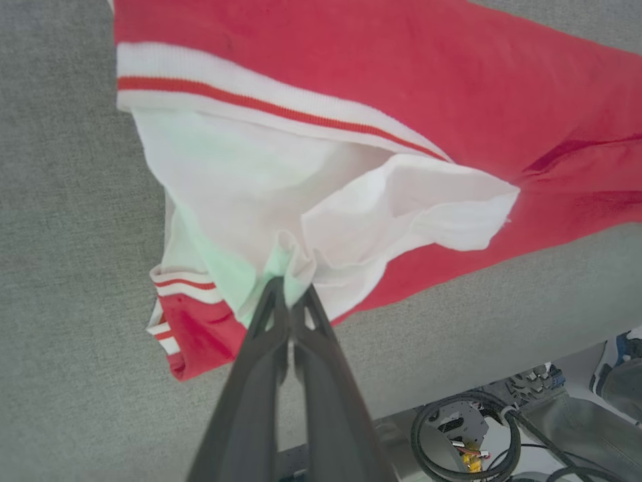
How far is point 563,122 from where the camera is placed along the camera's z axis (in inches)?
7.77

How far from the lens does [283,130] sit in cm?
13.8

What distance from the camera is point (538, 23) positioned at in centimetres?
18.6

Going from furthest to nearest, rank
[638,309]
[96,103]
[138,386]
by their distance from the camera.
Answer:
[638,309], [138,386], [96,103]

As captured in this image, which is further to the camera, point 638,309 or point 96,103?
point 638,309

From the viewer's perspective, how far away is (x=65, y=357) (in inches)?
6.17

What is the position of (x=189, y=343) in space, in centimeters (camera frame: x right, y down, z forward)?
(-6.5, 5.1, 15.9)

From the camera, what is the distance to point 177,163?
12.4 cm

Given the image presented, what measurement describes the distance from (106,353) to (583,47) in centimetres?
32.9

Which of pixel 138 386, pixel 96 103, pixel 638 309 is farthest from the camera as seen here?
pixel 638 309

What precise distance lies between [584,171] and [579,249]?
82 millimetres

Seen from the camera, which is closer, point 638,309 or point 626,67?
point 626,67

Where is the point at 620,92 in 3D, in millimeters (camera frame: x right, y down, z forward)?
(197, -97, 217)

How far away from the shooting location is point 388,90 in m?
0.156

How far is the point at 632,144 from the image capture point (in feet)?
0.744

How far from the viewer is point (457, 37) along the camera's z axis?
162 mm

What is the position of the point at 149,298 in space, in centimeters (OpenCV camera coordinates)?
(-8.8, 2.9, 16.1)

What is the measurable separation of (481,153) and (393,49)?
0.076 m

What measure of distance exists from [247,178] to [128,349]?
11.5 cm

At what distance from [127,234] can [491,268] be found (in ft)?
0.755

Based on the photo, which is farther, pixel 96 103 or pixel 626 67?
pixel 626 67

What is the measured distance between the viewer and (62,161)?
0.130 m

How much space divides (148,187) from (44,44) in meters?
0.069
